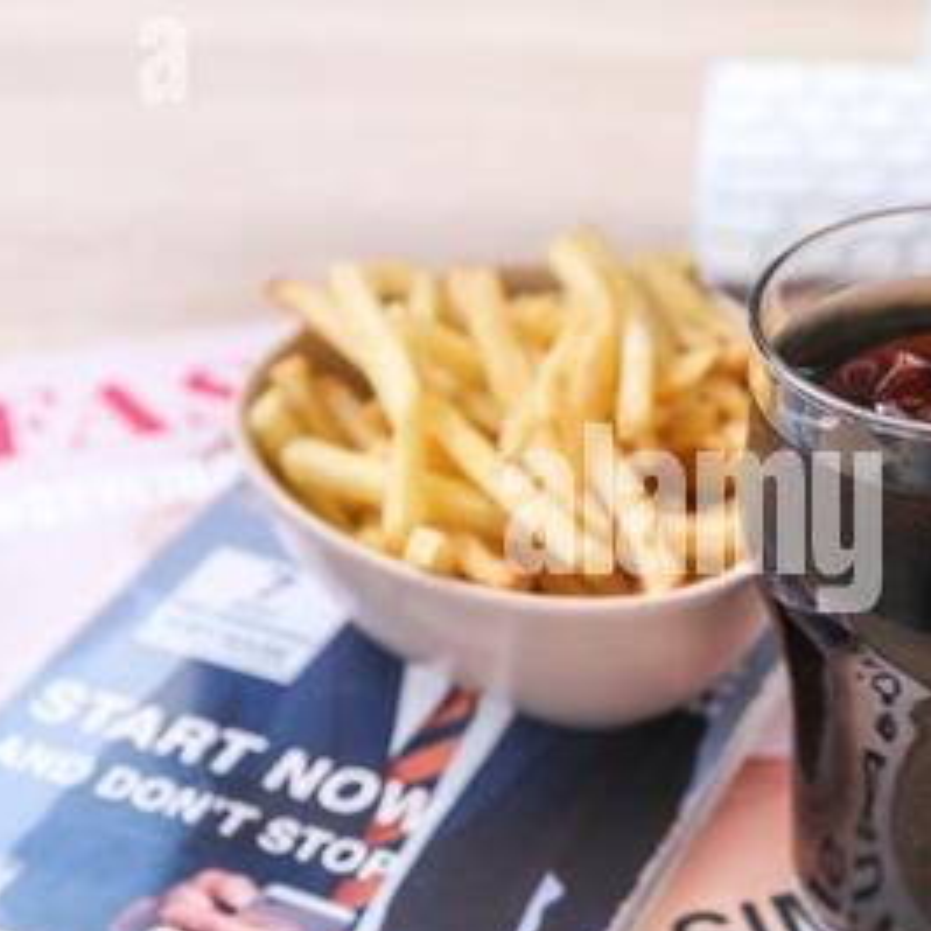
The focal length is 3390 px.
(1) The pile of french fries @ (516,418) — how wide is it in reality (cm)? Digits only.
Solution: 11.0
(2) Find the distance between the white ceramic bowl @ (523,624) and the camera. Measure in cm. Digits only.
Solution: 74.3
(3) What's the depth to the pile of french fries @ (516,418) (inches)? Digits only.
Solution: 29.9
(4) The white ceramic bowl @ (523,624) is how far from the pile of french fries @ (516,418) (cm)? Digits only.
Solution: 4.9
